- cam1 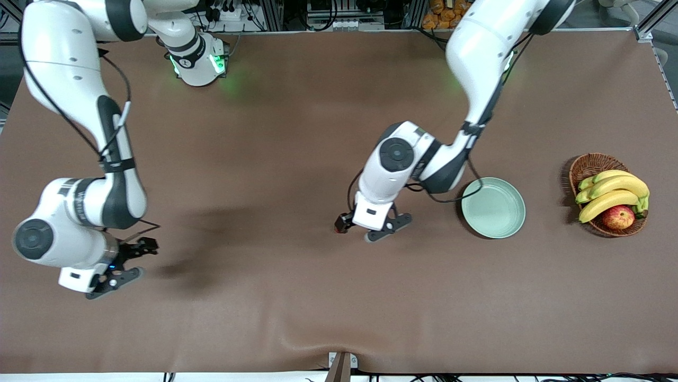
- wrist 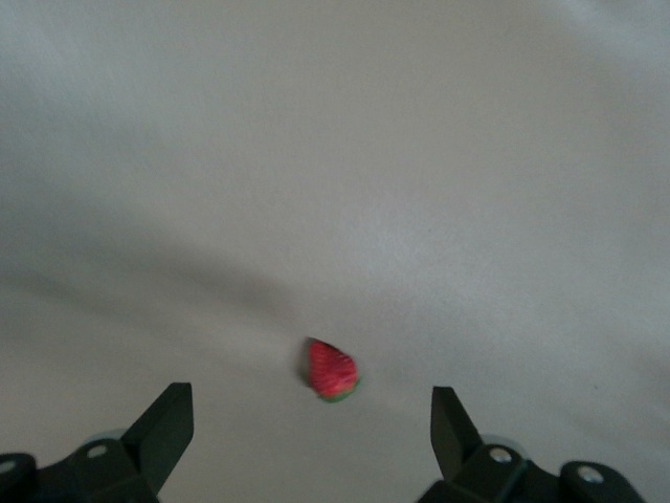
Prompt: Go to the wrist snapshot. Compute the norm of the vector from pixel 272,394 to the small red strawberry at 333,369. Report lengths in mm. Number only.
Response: 42

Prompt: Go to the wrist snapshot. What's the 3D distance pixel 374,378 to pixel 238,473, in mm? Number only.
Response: 106

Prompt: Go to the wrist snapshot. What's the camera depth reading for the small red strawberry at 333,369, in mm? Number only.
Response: 263

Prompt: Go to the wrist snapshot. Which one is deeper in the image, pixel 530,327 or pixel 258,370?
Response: pixel 530,327

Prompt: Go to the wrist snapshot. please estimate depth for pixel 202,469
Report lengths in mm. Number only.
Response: 255

